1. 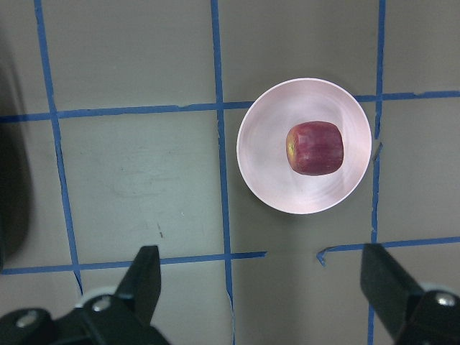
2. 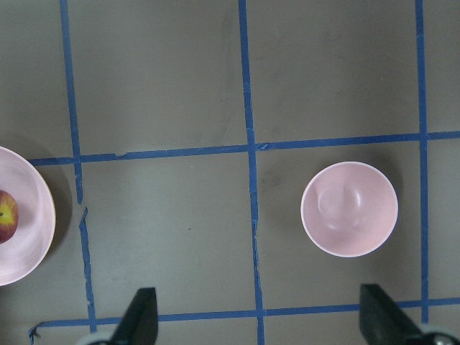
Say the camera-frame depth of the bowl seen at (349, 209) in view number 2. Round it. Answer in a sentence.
The scene depth at the bowl seen at (349, 209) in view number 2 is 0.46m.
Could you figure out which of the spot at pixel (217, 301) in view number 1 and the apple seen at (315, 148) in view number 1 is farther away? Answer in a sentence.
Of the spot at pixel (217, 301) in view number 1 and the apple seen at (315, 148) in view number 1, the one sitting further away is the spot at pixel (217, 301) in view number 1.
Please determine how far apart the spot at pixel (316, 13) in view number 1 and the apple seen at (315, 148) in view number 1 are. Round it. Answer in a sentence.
Going straight from the spot at pixel (316, 13) in view number 1 to the apple seen at (315, 148) in view number 1 covers 0.20m.
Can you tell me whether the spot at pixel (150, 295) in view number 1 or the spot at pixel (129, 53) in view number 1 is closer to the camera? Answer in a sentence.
From the camera's viewpoint, the closer of the spot at pixel (150, 295) in view number 1 and the spot at pixel (129, 53) in view number 1 is the spot at pixel (150, 295) in view number 1.
